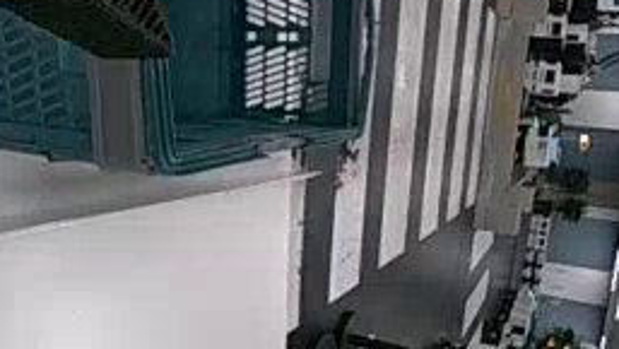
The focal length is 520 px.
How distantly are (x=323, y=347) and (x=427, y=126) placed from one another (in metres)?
2.026

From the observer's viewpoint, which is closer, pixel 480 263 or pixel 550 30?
pixel 480 263

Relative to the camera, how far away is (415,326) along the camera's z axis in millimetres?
4525

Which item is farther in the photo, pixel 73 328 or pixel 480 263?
pixel 480 263

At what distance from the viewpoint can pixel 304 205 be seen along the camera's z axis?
7.858 ft

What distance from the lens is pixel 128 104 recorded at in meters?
0.292

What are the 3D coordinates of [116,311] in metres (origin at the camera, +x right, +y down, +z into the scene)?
(-0.175, 0.127, 0.495)

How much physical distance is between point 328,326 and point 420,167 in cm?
164.9

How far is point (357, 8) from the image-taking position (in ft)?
1.711

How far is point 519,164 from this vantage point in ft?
29.516

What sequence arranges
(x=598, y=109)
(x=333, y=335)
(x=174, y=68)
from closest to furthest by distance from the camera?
(x=174, y=68)
(x=333, y=335)
(x=598, y=109)

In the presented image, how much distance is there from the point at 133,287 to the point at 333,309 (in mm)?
2426

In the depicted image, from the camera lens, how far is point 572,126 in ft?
41.314

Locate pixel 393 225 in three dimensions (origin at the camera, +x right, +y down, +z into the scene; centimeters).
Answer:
(59.2, 35.4, 359.0)

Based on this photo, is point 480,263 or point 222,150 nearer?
point 222,150

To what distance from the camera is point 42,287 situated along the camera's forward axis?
428 mm

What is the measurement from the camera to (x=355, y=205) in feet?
9.608

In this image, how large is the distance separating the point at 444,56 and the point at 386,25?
52.49 inches

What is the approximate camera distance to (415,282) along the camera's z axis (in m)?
4.324

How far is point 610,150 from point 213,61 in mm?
13721

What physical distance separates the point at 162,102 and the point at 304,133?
183mm

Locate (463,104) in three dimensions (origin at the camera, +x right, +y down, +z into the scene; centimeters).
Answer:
(152.3, -68.9, 506.3)

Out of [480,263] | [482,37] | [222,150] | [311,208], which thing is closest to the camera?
[222,150]
